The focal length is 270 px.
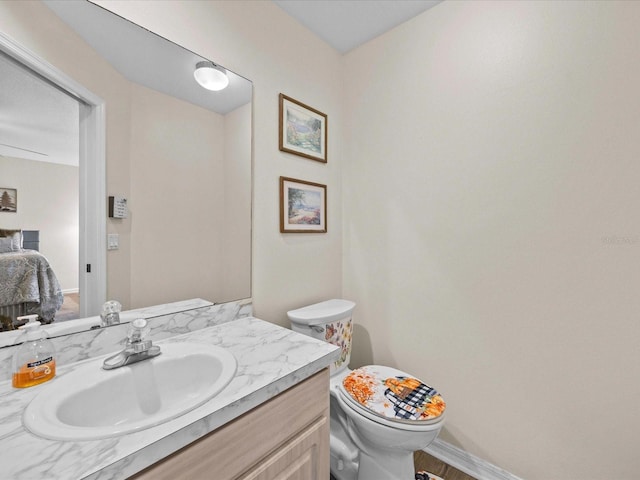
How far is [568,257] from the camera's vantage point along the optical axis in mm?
1155

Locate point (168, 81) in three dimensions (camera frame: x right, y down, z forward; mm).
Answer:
(-613, -642, 1101)

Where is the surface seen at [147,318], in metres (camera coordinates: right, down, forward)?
(-0.64, 0.29, 1.01)

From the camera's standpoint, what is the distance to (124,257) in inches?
38.6

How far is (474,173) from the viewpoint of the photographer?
1.38 meters

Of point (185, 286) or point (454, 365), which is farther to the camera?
point (454, 365)

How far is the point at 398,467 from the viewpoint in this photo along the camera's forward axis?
44.5 inches

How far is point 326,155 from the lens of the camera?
177cm

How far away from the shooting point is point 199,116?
1180 millimetres

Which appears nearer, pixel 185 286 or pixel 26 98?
pixel 26 98

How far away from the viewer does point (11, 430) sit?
54cm

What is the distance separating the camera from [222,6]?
1.25 meters

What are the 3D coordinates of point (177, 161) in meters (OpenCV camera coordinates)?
(-0.58, -0.32, 1.11)

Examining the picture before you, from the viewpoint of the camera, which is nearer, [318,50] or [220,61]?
[220,61]

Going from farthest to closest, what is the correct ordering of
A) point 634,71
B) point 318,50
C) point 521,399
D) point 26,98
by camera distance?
point 318,50 → point 521,399 → point 634,71 → point 26,98

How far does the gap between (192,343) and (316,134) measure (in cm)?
133

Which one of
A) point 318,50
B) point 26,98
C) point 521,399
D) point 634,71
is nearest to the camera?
point 26,98

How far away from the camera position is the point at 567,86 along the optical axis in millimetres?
1148

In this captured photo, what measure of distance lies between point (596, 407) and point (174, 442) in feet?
5.07

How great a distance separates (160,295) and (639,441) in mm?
1917

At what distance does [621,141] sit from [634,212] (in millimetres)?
278

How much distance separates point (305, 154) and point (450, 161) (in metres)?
0.81

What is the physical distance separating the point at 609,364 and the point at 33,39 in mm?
2275
